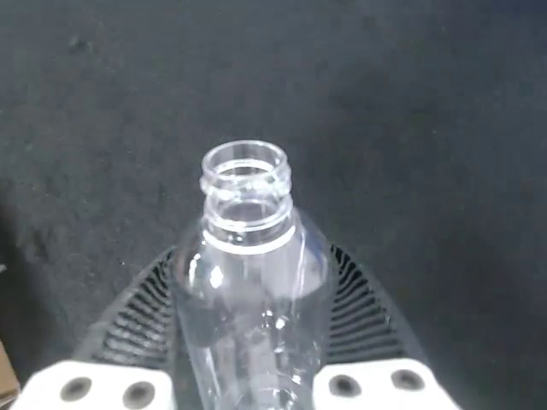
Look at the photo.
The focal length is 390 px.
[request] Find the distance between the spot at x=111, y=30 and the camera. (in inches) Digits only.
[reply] 8.9
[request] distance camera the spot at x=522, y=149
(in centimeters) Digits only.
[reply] 19.0
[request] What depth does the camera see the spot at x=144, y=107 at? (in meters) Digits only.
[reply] 0.217
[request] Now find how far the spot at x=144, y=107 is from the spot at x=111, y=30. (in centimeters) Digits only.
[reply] 5.2
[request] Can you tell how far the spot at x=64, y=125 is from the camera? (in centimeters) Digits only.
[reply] 22.2
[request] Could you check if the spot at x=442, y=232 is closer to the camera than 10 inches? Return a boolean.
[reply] true
